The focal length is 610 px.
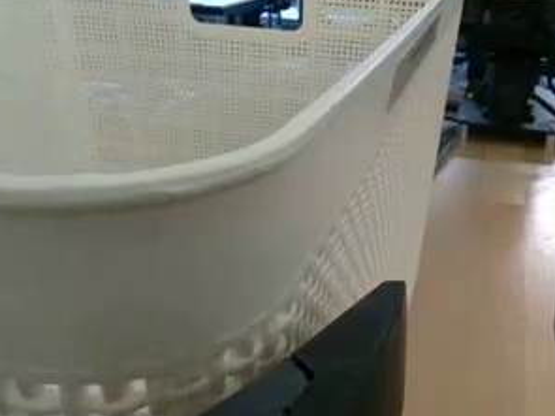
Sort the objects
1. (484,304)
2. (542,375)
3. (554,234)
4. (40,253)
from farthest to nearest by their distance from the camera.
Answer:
(554,234) > (484,304) > (542,375) > (40,253)

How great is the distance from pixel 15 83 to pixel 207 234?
38.0 cm

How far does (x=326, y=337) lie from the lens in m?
0.081

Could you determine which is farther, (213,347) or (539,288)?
(539,288)

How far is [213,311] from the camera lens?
0.272 feet

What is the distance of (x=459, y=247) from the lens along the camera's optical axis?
18.95 inches

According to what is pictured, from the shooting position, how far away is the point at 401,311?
0.301ft

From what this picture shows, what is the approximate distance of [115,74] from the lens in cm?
45.6

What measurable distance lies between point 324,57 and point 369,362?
35.0cm

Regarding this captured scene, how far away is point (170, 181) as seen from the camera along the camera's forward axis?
0.235 feet

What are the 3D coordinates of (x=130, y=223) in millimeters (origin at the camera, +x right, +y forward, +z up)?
(-16, 73, -2)

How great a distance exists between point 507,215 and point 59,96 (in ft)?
1.220

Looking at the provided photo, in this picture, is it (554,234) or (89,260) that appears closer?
(89,260)

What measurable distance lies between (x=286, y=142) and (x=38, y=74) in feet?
1.290

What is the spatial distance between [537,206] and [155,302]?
535 mm

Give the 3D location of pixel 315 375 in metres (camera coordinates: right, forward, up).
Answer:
(0.005, 0.070, -0.019)

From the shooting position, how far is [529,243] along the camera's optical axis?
1.587ft

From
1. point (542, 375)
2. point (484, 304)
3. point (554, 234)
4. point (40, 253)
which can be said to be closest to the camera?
point (40, 253)

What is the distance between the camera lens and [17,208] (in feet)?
0.233

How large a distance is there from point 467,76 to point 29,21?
20.22 inches

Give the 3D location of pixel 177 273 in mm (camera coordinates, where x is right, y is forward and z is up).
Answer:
(-11, 78, -8)

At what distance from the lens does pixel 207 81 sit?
17.30 inches

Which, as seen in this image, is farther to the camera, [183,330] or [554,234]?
[554,234]
